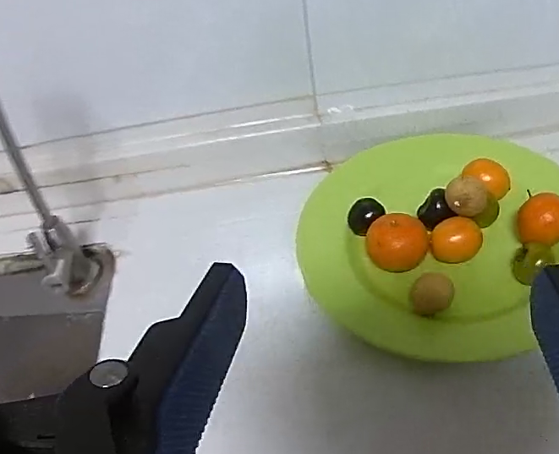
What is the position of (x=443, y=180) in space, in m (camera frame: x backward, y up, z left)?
(-0.394, 0.036, -0.129)

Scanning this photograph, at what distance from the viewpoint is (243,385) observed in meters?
0.307

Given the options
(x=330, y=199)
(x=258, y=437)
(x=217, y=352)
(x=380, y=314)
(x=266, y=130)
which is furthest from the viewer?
(x=266, y=130)

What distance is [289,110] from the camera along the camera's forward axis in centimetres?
42.3

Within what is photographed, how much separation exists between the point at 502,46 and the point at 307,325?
279 mm

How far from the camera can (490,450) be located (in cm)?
24.6

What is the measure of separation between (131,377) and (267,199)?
0.347 m

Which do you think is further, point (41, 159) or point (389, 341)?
point (41, 159)

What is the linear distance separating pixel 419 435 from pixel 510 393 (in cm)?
5.8

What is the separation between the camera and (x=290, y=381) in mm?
303

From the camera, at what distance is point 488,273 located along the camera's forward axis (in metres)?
0.325

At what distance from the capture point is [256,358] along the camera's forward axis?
1.047ft

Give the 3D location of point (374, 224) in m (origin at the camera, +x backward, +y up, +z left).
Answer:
(-0.339, 0.001, -0.062)

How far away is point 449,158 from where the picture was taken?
0.403 meters

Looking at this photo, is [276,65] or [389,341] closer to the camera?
[389,341]

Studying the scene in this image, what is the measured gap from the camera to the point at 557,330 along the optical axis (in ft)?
0.307

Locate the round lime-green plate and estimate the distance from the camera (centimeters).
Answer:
(325, 282), 33.2 centimeters

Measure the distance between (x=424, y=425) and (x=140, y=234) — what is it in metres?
0.267
